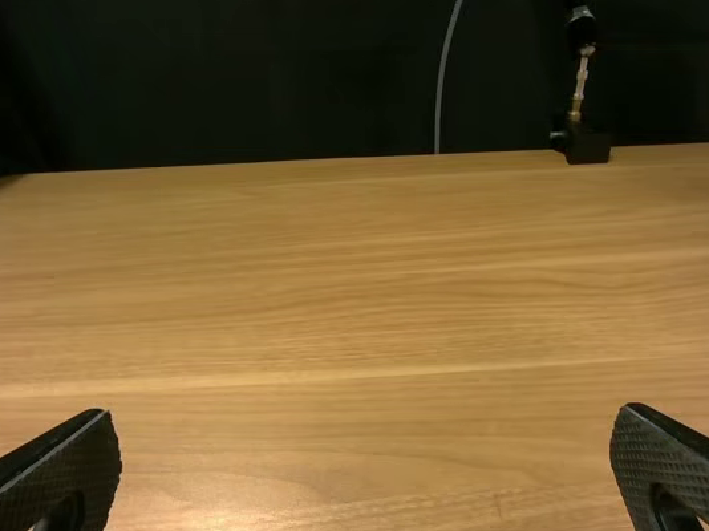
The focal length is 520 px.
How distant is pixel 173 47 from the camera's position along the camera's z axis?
620mm

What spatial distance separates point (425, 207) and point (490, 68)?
26.9cm

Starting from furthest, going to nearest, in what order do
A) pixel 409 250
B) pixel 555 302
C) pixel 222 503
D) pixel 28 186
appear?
pixel 28 186
pixel 409 250
pixel 555 302
pixel 222 503

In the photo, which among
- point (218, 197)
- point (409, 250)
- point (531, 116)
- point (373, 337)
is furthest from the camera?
point (531, 116)

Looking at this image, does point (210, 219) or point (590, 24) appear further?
point (590, 24)

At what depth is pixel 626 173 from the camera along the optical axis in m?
0.55

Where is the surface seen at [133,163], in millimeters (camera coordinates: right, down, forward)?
(-298, -137, 695)

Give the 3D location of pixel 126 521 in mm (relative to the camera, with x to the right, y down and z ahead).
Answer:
(-104, 117, 239)

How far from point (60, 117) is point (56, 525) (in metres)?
0.72

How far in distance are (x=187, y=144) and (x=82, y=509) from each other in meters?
0.67

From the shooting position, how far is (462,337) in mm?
338

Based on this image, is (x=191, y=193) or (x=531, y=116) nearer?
(x=191, y=193)

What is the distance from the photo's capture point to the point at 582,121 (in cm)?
59.1

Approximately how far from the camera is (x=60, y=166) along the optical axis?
692mm

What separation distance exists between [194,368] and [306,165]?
0.33 meters

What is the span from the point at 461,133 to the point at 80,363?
53.7cm

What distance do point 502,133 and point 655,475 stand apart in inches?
26.61

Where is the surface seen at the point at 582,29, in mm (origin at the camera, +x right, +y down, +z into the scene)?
(247, -256, 550)

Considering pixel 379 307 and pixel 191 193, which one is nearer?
pixel 379 307

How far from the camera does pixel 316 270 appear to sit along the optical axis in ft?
1.35

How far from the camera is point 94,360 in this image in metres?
0.33

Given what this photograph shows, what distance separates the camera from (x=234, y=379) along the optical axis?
1.030 ft

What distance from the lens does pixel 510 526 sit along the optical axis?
23.0 cm
